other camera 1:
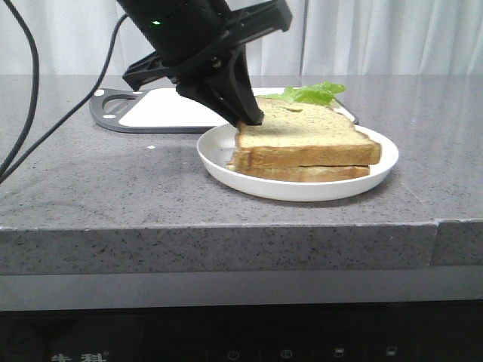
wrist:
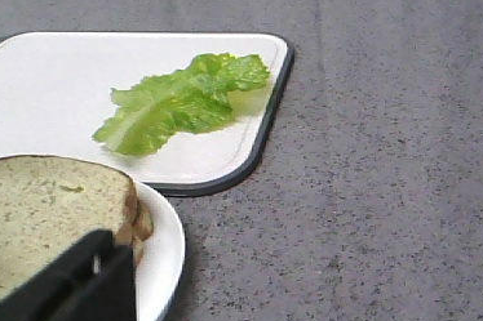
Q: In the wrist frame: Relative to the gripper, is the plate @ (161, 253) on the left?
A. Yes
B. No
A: A.
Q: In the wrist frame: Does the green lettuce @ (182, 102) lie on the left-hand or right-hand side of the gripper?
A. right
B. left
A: B.
